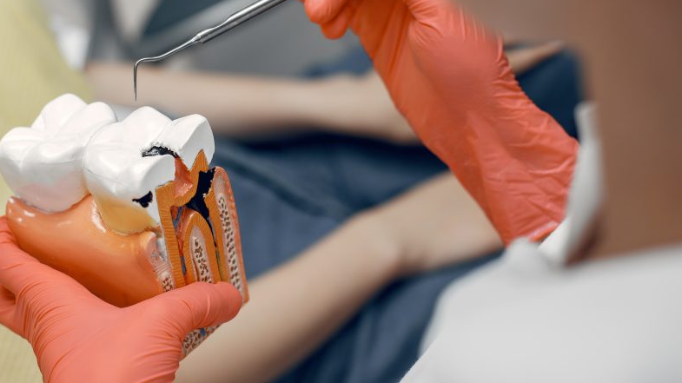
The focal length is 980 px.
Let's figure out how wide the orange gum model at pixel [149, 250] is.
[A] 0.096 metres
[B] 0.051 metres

[A]

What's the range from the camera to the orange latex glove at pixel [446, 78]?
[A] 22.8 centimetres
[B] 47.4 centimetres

[B]

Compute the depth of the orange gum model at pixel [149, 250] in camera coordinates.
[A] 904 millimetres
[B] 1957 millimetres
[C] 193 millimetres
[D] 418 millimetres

[D]

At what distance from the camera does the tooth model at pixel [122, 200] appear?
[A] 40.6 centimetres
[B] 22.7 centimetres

[A]

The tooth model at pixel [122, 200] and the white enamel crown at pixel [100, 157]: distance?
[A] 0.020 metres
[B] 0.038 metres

[A]

